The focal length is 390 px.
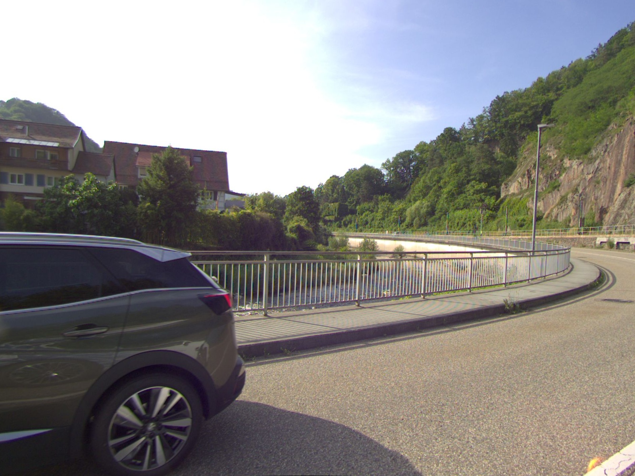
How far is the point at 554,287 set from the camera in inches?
522

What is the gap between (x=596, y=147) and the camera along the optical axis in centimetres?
7590

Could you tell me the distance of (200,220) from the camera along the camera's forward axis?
145 ft

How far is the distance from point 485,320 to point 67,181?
133 feet

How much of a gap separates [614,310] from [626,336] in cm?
354

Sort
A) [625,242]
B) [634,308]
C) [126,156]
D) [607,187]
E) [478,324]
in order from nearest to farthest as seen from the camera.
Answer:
[478,324]
[634,308]
[625,242]
[126,156]
[607,187]

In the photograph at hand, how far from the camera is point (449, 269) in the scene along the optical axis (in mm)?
11320

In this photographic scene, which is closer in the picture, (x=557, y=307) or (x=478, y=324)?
(x=478, y=324)

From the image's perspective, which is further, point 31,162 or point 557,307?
point 31,162

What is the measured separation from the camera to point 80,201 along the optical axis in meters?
37.1

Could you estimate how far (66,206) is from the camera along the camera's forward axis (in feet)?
120

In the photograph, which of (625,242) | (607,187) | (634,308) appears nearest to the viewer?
(634,308)

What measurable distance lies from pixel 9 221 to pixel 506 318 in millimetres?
41615

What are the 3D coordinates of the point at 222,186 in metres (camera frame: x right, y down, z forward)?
(-14.11, -7.41, 57.82)

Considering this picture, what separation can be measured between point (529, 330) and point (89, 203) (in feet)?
140

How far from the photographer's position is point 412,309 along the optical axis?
8615 millimetres

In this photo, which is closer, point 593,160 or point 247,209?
point 247,209

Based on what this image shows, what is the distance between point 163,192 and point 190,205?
12.4ft

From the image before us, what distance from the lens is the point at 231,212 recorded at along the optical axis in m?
47.6

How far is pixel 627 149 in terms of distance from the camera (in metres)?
66.0

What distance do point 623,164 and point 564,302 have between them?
71.7m

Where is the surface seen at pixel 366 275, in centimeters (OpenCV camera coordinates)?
(113, 83, 912)

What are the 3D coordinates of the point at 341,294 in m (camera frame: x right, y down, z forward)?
(0.54, 1.20, 8.65)
